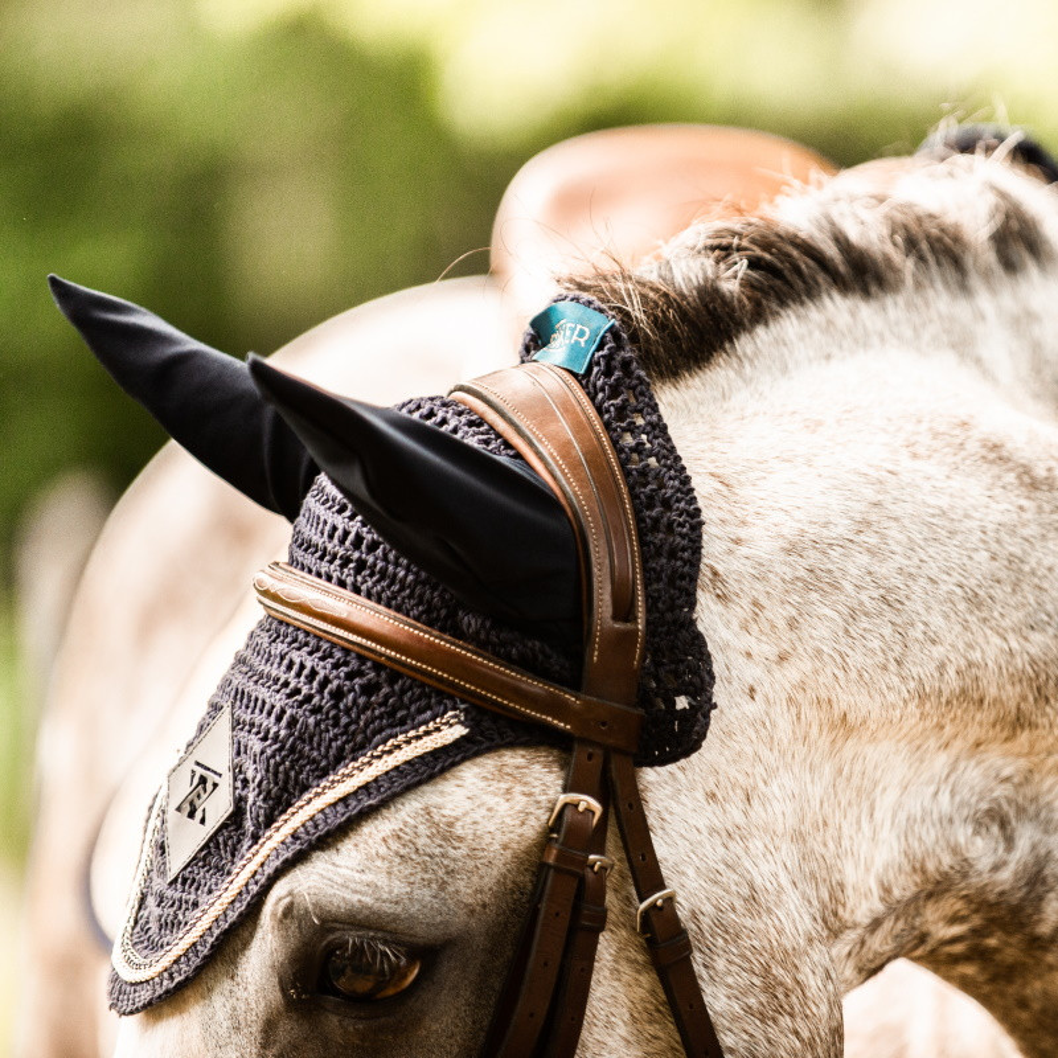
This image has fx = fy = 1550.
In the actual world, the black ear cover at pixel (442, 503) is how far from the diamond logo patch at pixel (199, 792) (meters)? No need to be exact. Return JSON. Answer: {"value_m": 0.18}
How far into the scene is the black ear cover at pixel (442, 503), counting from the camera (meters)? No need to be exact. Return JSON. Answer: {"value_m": 0.62}
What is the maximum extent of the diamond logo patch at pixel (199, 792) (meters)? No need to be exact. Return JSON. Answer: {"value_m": 0.08}
